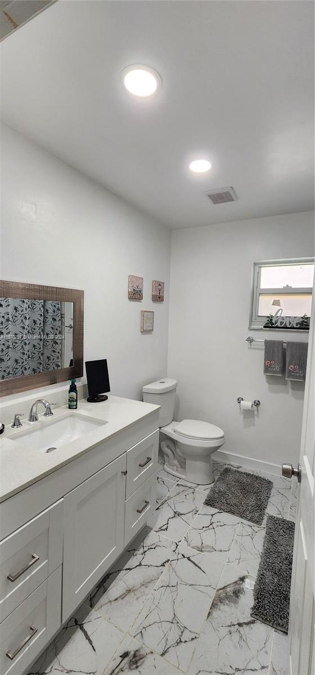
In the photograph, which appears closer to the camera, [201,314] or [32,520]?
[32,520]

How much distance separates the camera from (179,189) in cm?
213

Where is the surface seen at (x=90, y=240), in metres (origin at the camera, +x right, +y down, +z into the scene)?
(-0.46, -0.67, 2.02)

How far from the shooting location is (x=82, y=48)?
3.37 feet

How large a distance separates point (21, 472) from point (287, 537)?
1.78 meters

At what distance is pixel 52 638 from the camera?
1.19 metres

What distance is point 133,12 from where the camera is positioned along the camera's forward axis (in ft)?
2.96

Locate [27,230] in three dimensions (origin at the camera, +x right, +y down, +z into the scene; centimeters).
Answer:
(-70, -57, 158)

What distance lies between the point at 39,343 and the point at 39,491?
2.82 ft

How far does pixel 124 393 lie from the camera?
2.50 m

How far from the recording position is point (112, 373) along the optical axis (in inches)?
92.0

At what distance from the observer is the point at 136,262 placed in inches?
100

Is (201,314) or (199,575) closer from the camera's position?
(199,575)

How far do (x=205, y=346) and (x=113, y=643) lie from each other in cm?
223

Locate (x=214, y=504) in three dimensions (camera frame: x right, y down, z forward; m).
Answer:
(0.43, 1.27, 2.23)

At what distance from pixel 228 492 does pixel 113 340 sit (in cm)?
155

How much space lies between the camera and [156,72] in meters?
1.12

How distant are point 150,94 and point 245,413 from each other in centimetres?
252

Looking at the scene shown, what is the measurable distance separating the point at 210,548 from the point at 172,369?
1694 mm

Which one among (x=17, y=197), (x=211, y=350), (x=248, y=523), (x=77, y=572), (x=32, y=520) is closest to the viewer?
(x=32, y=520)

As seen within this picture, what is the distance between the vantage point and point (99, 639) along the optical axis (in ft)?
4.21

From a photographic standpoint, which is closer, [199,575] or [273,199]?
[199,575]

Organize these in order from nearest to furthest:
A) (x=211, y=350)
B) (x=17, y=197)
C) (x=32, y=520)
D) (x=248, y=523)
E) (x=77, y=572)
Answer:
(x=32, y=520) → (x=77, y=572) → (x=17, y=197) → (x=248, y=523) → (x=211, y=350)
